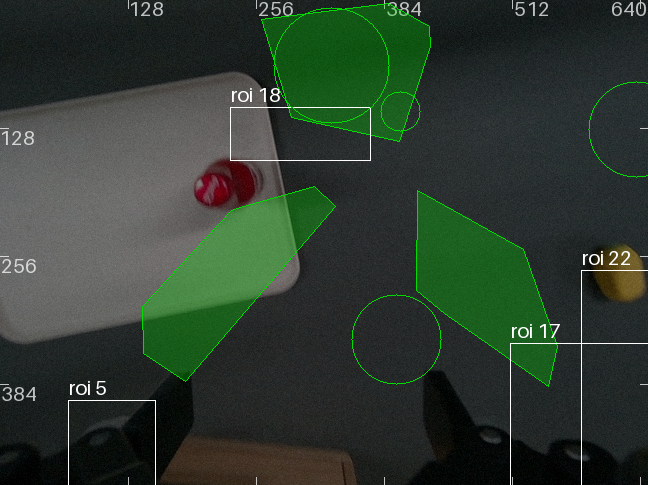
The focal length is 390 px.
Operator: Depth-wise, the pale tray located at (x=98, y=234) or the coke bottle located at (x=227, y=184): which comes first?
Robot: the coke bottle
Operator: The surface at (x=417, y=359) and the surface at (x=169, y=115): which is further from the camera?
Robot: the surface at (x=417, y=359)
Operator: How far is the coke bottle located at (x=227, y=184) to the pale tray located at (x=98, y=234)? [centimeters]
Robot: 26.0 centimetres
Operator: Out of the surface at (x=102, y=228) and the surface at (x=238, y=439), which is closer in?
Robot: the surface at (x=102, y=228)
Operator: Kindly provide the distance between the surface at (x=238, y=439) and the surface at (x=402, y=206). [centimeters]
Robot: 39.3 centimetres
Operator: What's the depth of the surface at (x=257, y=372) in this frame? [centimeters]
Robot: 52.9 centimetres
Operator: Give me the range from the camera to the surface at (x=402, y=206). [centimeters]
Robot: 50.1 centimetres
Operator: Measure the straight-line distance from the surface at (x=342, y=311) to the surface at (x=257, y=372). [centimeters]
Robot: 14.3 centimetres
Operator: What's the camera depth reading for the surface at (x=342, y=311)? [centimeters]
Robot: 52.3 centimetres
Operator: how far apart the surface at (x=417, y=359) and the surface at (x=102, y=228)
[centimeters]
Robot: 44.4 centimetres
